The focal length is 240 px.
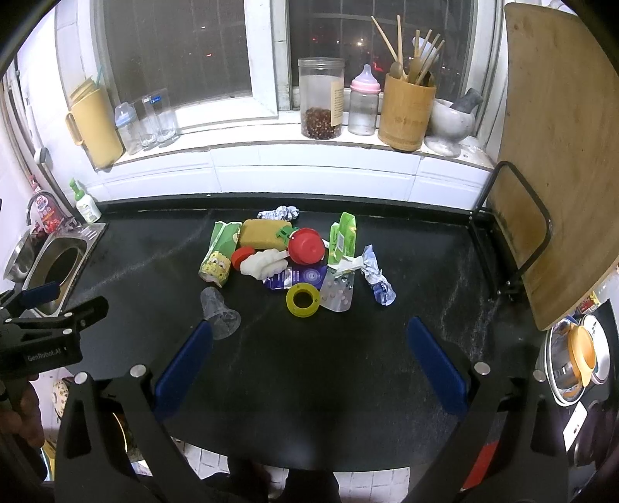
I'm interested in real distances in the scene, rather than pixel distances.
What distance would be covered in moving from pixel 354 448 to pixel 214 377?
0.245 metres

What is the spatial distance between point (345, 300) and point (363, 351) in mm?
90

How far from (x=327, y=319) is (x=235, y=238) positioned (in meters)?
0.231

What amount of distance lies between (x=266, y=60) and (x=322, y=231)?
0.393m

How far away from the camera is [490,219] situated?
0.471 meters

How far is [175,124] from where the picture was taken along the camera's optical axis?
46.7 cm

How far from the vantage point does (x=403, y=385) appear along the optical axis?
1.028 feet

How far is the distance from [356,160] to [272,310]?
0.332m

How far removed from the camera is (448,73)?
36.4 centimetres

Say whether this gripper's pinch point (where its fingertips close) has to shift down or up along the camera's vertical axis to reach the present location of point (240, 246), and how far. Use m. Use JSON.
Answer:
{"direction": "up", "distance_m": 0.052}

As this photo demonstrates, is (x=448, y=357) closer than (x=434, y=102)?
Yes

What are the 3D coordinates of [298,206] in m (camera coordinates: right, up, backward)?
(-0.028, 0.110, -0.539)

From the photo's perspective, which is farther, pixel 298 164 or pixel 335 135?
pixel 298 164

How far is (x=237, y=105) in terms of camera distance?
44.4 centimetres

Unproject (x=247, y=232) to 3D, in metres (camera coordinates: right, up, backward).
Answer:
(-0.129, 0.043, -0.472)

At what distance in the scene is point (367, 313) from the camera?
39.3 cm

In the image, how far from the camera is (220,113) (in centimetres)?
46.0

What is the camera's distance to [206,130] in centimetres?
49.2

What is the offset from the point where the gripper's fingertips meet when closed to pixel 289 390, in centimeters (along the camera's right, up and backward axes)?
(-3.4, -17.2, -18.8)

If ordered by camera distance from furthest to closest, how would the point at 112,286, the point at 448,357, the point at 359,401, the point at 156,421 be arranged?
the point at 112,286
the point at 359,401
the point at 448,357
the point at 156,421

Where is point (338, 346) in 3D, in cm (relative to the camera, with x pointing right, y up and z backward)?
(4.4, -14.9, -36.1)

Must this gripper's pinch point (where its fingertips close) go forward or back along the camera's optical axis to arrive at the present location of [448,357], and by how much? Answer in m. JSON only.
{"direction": "back", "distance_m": 0.054}

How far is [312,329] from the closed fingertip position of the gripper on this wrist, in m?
0.266

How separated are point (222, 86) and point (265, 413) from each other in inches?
25.32

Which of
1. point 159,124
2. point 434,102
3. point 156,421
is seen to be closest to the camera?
point 156,421

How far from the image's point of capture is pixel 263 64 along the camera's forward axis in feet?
1.188

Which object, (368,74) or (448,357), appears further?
(368,74)
